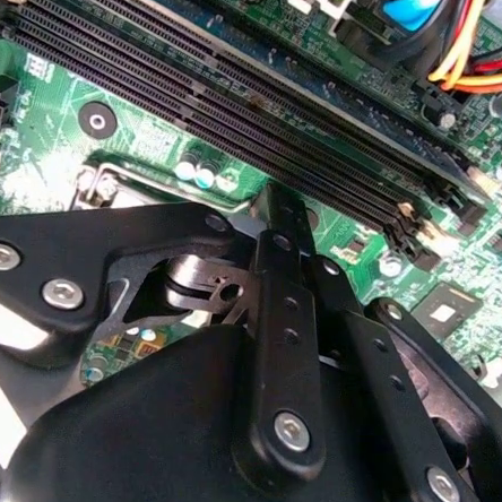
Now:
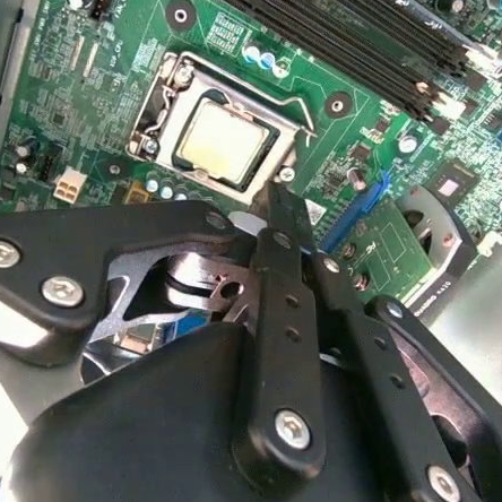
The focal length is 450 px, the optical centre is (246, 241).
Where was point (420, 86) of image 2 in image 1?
[402, 207]
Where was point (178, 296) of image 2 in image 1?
moved
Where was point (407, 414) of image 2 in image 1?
on the gripper
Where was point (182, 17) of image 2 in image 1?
[100, 123]
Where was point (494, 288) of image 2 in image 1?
hidden
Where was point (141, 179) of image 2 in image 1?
hidden
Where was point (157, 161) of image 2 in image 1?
hidden
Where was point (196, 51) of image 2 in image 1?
[119, 162]
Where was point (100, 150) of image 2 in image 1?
hidden
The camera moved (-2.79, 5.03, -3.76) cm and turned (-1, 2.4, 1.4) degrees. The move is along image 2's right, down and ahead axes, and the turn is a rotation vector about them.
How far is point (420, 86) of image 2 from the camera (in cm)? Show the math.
Match in image 1: (402, 207)
Lens distortion: small
Without the rotation = (402, 207) rotated by (1, -2.4, -1.4) degrees = (380, 196)
Parallax in y = 196 - 86 = 110 px
Pixels from centre = 196 - 241 = -45 px
Depth = (focal length * move down - pixels from centre * move ahead) / parallax = (450 * 5.03 - (-45) * (-3.76)) / 110 = (2263.5 - 169.2) / 110 = 2094.3 / 110 = 19.0 cm
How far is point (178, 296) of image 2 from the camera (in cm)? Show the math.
Match in image 1: it moved, so can't triangulate
Estimated depth ~ 11.6 cm
